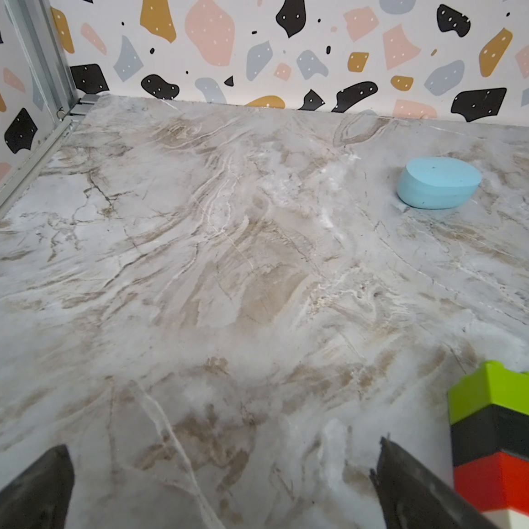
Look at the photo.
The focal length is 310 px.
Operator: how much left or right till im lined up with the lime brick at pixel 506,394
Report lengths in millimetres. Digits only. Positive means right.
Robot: +129
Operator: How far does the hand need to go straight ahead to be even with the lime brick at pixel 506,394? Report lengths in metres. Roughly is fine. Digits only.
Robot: 0.04
